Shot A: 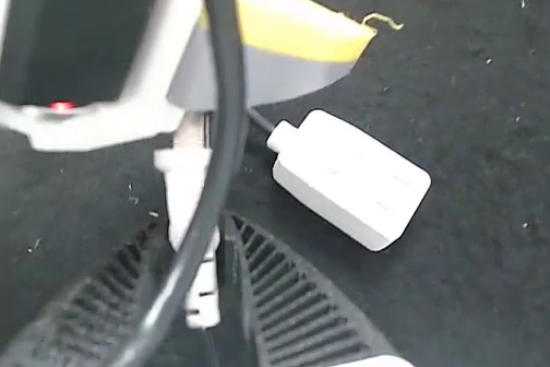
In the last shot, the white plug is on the right.
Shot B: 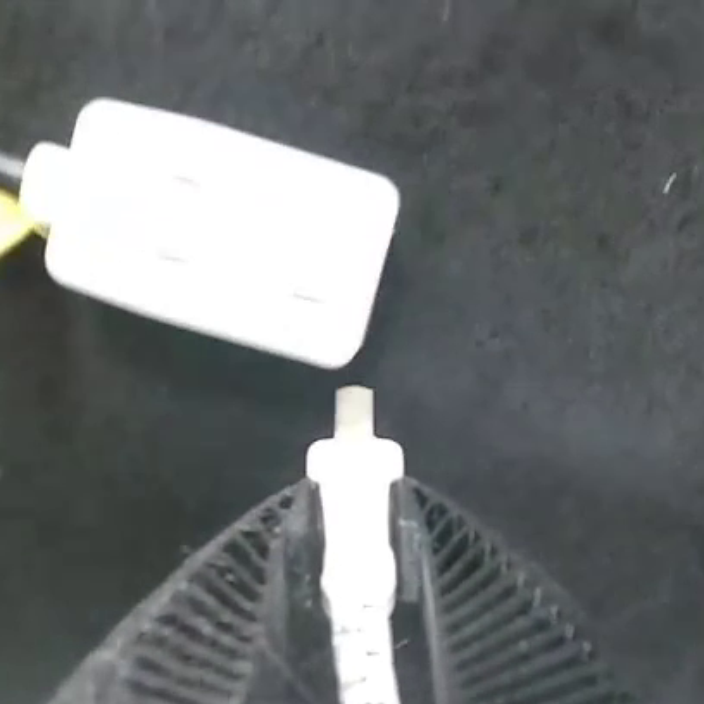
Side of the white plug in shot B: left.
